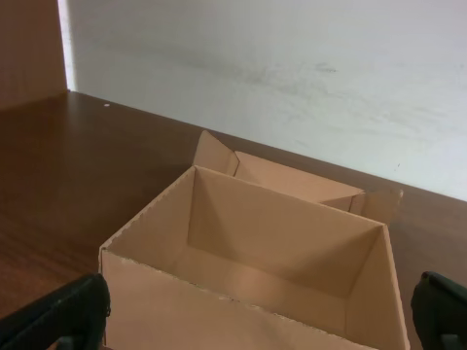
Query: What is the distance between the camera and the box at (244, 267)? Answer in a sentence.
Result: Judging by eye, the box at (244, 267) is 33.8cm from the camera.
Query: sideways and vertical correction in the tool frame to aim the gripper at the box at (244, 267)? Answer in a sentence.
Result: The alignment correction needed for the box at (244, 267) in the tool frame is 2.4cm to the left and 16.5cm down.
